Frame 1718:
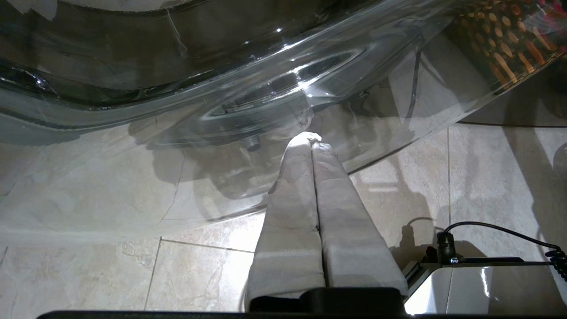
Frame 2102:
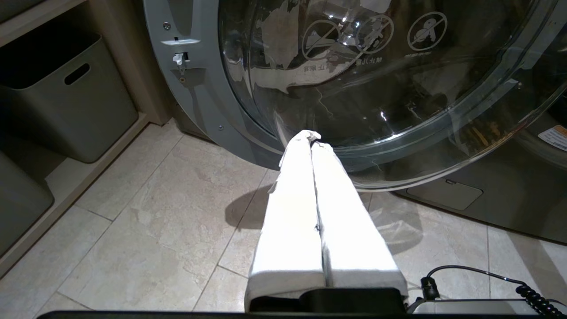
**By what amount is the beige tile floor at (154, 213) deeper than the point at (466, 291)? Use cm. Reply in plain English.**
The range offset of the beige tile floor at (154, 213) beyond the point at (466, 291) is 13.3 cm.

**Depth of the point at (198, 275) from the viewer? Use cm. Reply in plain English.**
Relative to the camera, the point at (198, 275) sits at a depth of 78.8 cm.

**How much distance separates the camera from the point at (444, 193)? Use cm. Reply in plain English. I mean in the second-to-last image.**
The z-distance from the camera to the point at (444, 193) is 74.7 cm.

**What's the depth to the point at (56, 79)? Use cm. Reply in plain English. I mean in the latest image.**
Judging by eye, the point at (56, 79) is 76.6 cm from the camera.

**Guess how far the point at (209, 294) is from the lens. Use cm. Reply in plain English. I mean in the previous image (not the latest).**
In camera coordinates, the point at (209, 294) has a depth of 67.4 cm.

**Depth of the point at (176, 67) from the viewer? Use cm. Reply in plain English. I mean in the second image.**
The distance from the camera to the point at (176, 67) is 35.2 cm.

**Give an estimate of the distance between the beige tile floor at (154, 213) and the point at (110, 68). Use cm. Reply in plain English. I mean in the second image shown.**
Measured point to point, the beige tile floor at (154, 213) and the point at (110, 68) are 47.7 cm apart.

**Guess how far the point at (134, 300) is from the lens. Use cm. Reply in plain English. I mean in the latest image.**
Judging by eye, the point at (134, 300) is 74.9 cm from the camera.

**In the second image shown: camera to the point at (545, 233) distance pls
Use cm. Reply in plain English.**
From the lens, the point at (545, 233) is about 79.7 cm away.

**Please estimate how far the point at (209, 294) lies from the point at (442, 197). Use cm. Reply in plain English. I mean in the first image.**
The Euclidean distance from the point at (209, 294) to the point at (442, 197) measures 63.4 cm.

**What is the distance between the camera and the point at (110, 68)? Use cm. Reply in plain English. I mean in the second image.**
From where the picture was taken, the point at (110, 68) is about 90.9 cm away.

